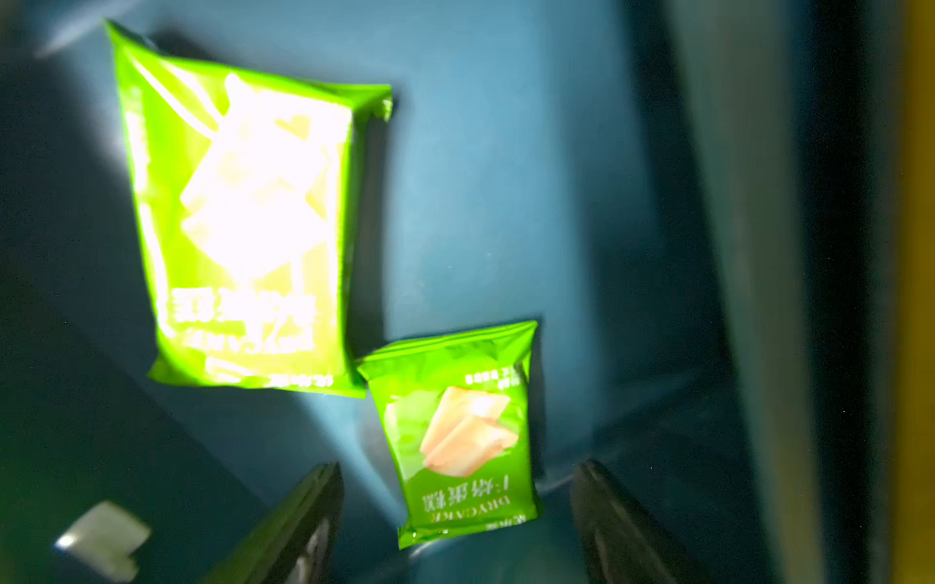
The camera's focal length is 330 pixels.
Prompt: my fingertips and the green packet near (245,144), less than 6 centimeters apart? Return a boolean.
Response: false

